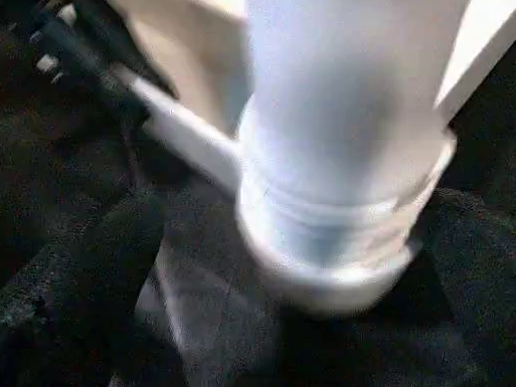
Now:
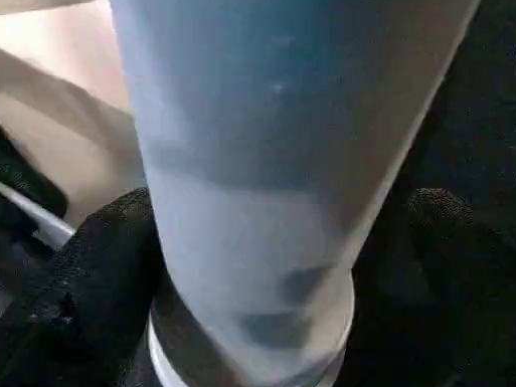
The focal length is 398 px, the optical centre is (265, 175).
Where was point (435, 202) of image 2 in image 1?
on the gripper
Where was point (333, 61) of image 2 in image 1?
out of view
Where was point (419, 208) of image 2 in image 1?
on the gripper
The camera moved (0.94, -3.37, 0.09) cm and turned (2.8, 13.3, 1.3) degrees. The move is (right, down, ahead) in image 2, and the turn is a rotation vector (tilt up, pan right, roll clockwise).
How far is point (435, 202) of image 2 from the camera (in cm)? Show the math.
Same point in image 1: it moves with the camera, so can't triangulate
Depth ≈ 9.2 cm
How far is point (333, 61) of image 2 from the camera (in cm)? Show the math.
Same point in image 1: out of view, so can't triangulate
Depth ≈ 4.0 cm
